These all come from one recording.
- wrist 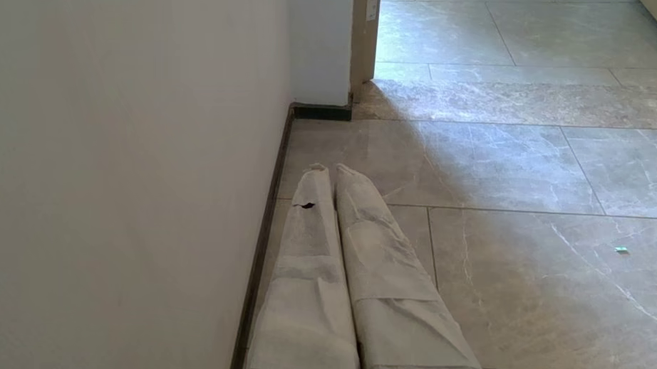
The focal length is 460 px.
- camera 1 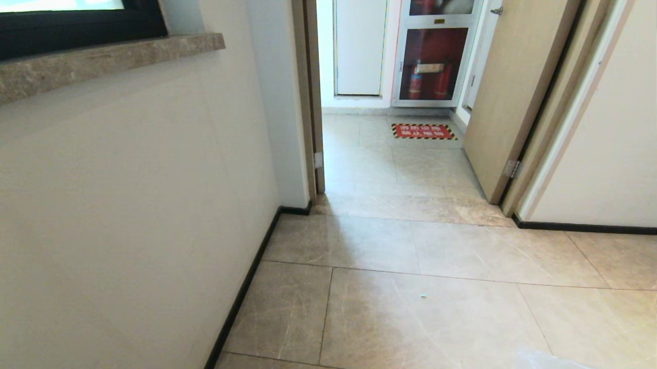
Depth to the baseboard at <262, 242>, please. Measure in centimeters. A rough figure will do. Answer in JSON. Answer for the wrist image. {"result_cm": 100}
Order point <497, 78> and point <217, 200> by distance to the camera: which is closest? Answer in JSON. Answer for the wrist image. {"result": "point <217, 200>"}
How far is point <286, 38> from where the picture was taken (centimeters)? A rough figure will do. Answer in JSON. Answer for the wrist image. {"result_cm": 121}
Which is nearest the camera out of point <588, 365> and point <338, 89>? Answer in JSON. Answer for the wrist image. {"result": "point <588, 365>"}
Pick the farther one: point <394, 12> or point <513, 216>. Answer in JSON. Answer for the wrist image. {"result": "point <394, 12>"}
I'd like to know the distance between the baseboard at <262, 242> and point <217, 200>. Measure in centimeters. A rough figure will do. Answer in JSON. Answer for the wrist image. {"result_cm": 36}
